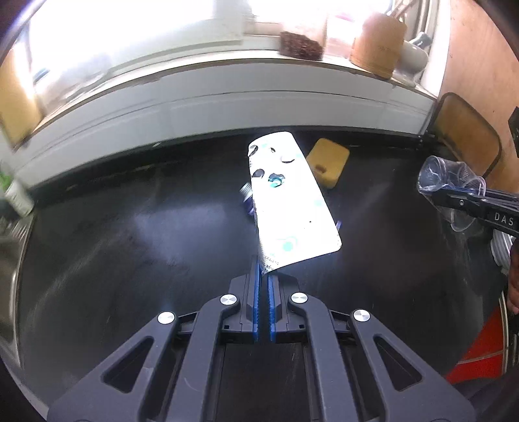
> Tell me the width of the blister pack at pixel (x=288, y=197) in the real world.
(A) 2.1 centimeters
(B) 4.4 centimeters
B
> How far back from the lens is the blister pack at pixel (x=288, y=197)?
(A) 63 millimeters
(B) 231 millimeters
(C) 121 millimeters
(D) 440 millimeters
C
